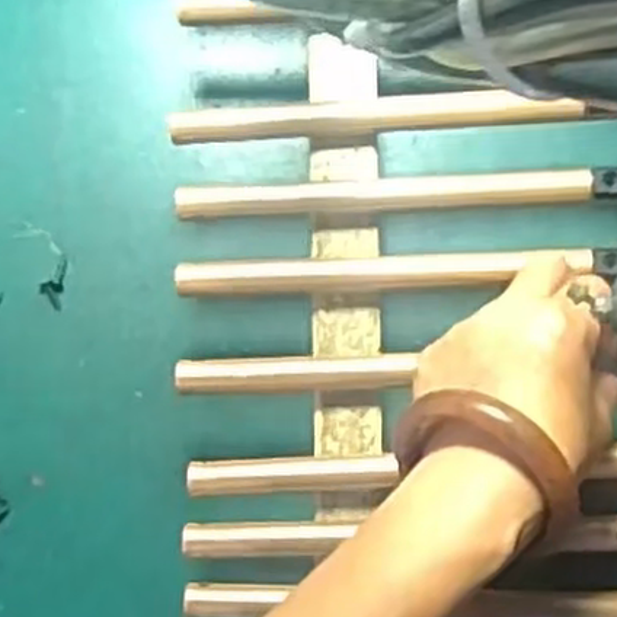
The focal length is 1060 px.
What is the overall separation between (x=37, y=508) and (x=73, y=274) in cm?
12.7

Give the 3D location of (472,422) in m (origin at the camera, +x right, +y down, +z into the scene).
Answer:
(0.062, 0.044, 0.403)

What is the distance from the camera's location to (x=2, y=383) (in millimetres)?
564

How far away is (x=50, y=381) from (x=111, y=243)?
0.266ft

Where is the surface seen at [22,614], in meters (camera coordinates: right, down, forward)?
(-0.152, 0.163, 0.552)

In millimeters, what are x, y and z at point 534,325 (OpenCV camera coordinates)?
(88, 7, 417)

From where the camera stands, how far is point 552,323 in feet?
1.37

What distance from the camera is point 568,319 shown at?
1.369 ft

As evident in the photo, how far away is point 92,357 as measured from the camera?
563mm

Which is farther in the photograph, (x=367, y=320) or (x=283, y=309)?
(x=283, y=309)

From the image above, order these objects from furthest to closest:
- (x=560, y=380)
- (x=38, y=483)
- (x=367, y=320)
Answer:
(x=38, y=483) > (x=367, y=320) > (x=560, y=380)

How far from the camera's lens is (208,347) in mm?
562

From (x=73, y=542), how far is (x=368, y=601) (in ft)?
0.75

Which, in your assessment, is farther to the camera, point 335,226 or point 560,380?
point 335,226

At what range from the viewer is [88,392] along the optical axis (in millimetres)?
562

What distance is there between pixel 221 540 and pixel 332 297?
5.00 inches

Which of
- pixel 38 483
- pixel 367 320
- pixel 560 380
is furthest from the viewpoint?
pixel 38 483

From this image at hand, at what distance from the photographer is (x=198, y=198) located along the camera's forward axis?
0.51 m

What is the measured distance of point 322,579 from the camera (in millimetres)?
398

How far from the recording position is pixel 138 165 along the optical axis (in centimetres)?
58.6

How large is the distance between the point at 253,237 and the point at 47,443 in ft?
0.51

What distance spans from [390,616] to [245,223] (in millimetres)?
248
